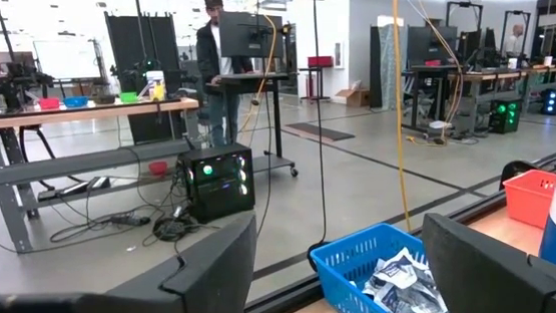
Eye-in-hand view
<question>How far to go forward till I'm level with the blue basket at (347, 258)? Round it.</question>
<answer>8 inches</answer>
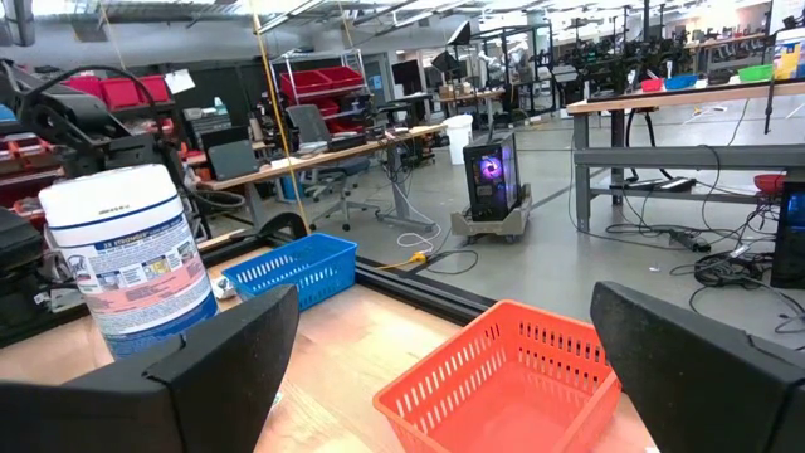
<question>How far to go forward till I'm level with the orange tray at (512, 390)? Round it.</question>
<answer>7 inches</answer>
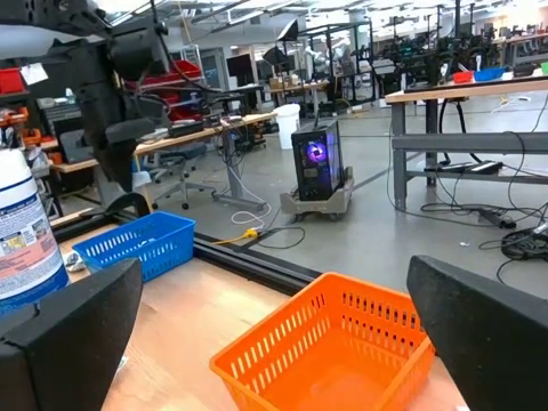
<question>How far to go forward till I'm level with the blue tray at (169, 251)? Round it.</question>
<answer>15 inches</answer>
